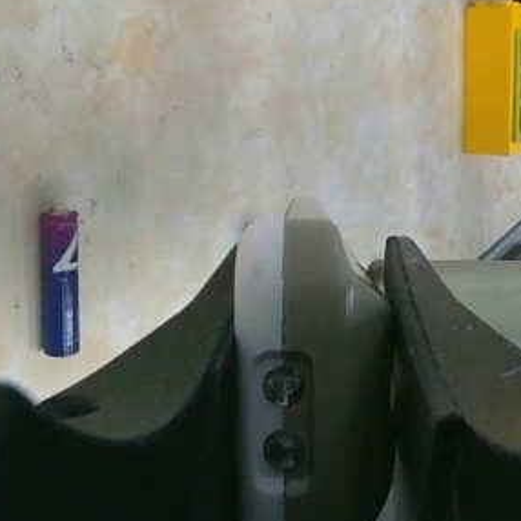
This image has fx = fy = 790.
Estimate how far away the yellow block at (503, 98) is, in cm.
51.1
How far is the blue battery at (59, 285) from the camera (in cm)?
23.8
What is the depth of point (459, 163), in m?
0.52
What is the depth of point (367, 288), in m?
0.11
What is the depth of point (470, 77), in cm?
52.1
